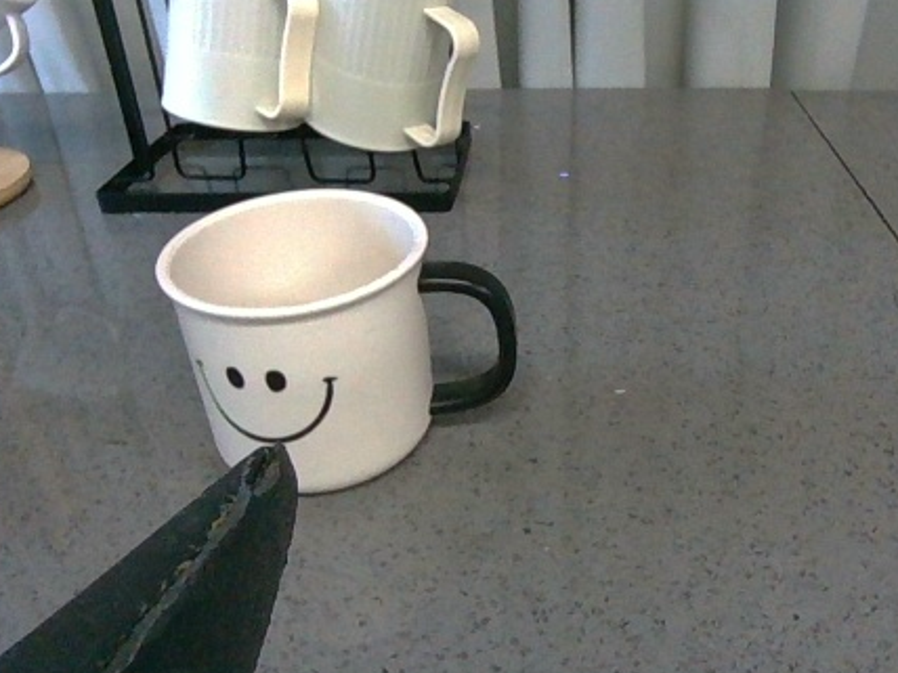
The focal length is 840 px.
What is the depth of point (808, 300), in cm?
42.5
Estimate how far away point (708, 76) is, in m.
0.735
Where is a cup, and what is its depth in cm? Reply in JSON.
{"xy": [294, 286], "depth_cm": 34.8}
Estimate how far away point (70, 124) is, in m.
0.668
